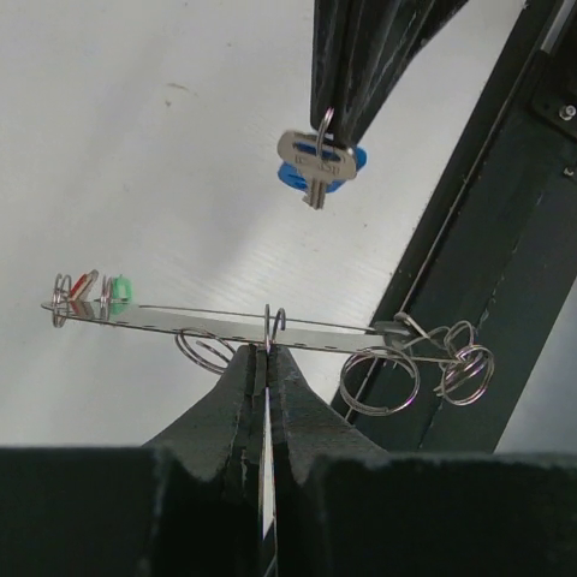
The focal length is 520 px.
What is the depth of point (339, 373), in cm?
43.5
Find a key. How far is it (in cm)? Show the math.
Location: (325, 165)
Edges: (287, 132), (333, 181)
Size in pixels = sqrt((333 - 287)^2 + (181 - 132)^2) = 67 px
Actual size ≈ 2.1 cm
Distance from the camera = focal length * actual size / size in pixels = 520 * 2.1 / 67 = 16.3 cm
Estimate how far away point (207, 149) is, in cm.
42.5
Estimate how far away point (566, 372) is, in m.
0.472
